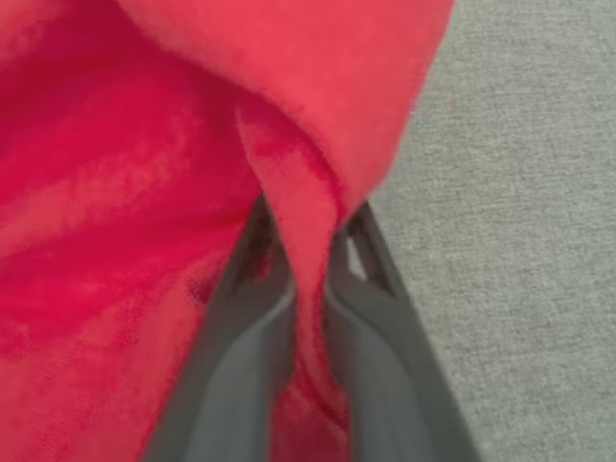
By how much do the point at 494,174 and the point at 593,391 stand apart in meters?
0.06

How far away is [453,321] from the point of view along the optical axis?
0.18 m

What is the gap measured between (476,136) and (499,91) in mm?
20

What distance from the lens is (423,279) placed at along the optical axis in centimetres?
17.8

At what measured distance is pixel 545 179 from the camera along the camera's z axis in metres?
0.20

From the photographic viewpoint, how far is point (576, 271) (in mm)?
187

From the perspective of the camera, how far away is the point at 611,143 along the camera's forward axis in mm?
204

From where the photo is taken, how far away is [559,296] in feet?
0.60

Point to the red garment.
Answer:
(40, 203)

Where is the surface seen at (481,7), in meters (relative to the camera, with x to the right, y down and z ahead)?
(0.061, -0.078, 0.218)

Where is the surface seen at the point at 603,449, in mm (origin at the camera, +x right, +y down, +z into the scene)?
(75, 55, 172)

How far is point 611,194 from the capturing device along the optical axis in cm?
19.8

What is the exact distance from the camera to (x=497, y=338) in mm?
177
